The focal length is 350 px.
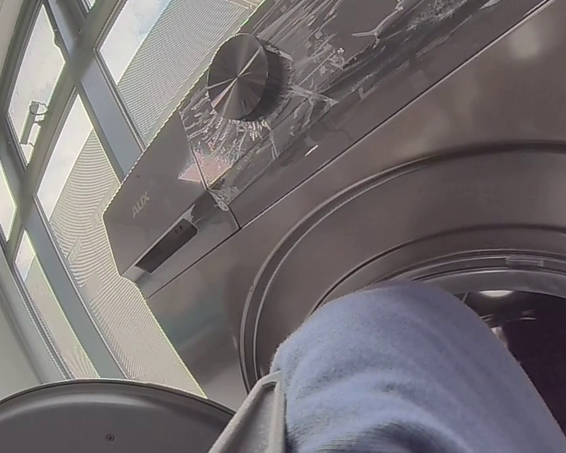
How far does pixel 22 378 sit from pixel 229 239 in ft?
13.132

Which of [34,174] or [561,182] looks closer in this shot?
[561,182]

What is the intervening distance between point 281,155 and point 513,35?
15.6 cm

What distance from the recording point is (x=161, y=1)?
4.012ft

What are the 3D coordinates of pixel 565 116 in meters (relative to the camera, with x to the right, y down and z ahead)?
(0.143, -0.053, 0.138)

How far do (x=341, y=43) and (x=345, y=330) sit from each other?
0.157m

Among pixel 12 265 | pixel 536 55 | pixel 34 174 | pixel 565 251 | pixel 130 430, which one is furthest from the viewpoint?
pixel 12 265

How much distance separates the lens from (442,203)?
0.194 m

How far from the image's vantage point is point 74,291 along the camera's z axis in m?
2.302

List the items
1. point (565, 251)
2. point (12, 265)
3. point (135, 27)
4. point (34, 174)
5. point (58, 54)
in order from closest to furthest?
1. point (565, 251)
2. point (135, 27)
3. point (58, 54)
4. point (34, 174)
5. point (12, 265)

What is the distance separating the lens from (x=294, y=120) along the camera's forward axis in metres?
0.212

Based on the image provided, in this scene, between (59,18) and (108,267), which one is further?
(108,267)

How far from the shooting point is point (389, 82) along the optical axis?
17.7 centimetres

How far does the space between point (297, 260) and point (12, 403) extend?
0.314 metres

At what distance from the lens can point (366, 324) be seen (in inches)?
4.10

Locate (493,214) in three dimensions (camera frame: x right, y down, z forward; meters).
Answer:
(0.122, -0.005, 0.181)

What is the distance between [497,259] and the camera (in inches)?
7.21

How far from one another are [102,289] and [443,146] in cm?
230.5

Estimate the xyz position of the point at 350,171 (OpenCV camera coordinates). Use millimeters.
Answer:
(42, -34, 212)

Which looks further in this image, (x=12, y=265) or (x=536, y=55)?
(x=12, y=265)

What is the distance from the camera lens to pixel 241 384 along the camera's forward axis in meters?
0.353

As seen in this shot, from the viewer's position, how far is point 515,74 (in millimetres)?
144
